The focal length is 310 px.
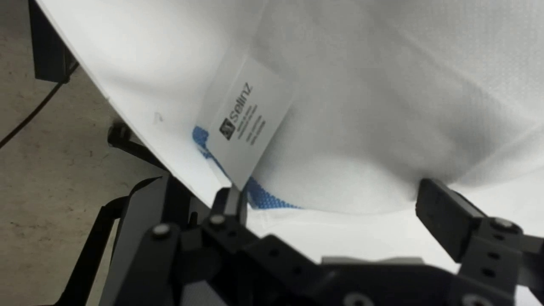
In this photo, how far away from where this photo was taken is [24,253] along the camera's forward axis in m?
1.138

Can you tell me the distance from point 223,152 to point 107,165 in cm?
100.0

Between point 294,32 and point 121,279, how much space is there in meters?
0.402

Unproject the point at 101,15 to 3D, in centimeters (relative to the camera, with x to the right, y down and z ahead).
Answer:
(-7.9, -6.4, 14.4)

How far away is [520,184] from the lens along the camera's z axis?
23.7 cm

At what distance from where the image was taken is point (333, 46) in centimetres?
14.0

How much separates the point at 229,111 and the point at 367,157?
7.4 cm

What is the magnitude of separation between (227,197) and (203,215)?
0.395 m

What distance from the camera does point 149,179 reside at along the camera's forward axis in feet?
1.893

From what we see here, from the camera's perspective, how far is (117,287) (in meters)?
0.400

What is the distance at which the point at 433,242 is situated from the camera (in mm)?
267

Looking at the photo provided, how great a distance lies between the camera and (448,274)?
9.3 centimetres

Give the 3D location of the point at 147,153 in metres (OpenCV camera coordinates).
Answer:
(-0.371, -0.002, 0.923)

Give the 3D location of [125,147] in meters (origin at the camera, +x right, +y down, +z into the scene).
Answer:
(-0.432, -0.019, 0.910)

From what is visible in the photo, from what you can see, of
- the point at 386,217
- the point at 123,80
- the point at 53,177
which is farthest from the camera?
the point at 53,177

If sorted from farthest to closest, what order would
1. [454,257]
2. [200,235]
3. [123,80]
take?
[123,80] > [454,257] > [200,235]

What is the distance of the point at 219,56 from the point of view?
0.160 m

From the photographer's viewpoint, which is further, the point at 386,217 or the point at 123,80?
the point at 386,217

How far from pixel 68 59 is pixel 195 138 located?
0.831 meters

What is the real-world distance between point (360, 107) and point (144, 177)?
103.5 cm

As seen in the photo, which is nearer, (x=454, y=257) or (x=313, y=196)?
(x=454, y=257)

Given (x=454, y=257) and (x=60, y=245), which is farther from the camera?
(x=60, y=245)

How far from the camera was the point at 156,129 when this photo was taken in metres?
0.173
